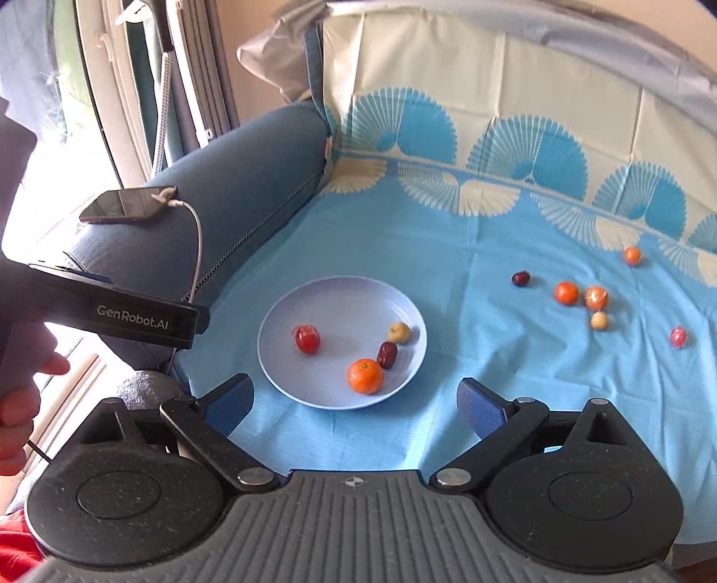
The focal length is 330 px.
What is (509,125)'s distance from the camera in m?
0.576

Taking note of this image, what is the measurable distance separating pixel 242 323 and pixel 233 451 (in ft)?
1.246

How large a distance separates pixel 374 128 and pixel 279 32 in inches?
13.34

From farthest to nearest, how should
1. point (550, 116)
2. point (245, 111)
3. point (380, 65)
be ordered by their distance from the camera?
point (245, 111) → point (380, 65) → point (550, 116)

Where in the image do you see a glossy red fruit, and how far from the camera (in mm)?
[307, 339], 384 mm

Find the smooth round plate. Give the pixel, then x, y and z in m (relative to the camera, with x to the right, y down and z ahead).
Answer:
(313, 295), at (-0.057, -0.006, 0.448)

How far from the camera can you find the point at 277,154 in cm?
57.5

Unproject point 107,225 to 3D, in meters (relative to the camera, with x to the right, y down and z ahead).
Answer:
(-0.335, -0.100, 0.354)

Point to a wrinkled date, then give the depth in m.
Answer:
[386, 354], 0.370 m

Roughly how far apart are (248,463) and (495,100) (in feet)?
2.406

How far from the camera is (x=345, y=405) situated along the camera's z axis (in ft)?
1.118

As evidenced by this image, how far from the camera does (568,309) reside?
1.379 ft

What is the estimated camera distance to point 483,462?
0.062m

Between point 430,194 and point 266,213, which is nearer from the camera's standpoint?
point 266,213

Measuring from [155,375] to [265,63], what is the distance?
29.00 inches

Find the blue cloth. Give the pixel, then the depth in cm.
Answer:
(448, 250), 52.8 cm

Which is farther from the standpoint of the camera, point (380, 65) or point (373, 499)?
point (380, 65)

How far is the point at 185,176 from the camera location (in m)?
0.441

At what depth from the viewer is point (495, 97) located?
21.80 inches

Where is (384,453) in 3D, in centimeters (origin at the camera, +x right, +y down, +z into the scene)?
(2.8, 15.1, 30.7)

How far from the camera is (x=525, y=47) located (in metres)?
0.466
